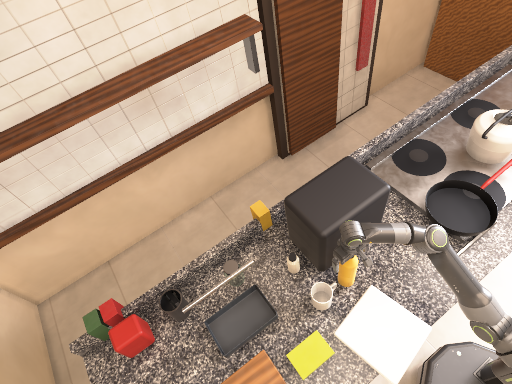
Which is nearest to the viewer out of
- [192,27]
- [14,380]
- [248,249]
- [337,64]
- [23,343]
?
[248,249]

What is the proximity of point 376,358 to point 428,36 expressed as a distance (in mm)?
3382

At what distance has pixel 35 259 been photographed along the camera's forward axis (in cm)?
228.7

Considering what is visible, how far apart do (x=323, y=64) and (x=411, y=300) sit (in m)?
1.86

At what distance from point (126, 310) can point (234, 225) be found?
1422mm

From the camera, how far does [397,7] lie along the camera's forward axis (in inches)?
111.27

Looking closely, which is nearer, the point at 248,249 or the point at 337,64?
the point at 248,249

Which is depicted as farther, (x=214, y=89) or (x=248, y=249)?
(x=214, y=89)

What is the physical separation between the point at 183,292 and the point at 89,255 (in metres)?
1.46

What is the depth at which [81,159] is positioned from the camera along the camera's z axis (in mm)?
1861

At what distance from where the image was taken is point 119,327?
1.27 meters

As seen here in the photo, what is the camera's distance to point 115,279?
259.5 cm

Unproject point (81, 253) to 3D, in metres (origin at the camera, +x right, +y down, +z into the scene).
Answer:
(-1.328, 0.468, 2.494)

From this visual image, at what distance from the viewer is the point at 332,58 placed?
8.309 ft

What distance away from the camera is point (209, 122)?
2152 millimetres

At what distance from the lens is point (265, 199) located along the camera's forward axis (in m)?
2.84

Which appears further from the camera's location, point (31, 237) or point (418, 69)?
point (418, 69)

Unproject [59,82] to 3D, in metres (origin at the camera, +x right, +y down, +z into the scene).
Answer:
(-0.934, -0.520, 1.557)

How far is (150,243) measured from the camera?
108.16 inches

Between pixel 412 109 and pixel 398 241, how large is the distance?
259.4cm

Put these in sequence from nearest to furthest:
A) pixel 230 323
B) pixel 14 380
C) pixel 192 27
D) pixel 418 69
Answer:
1. pixel 230 323
2. pixel 192 27
3. pixel 14 380
4. pixel 418 69

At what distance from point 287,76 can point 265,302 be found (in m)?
1.65

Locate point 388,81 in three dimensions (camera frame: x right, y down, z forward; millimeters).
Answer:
(1400, -1168, 3463)
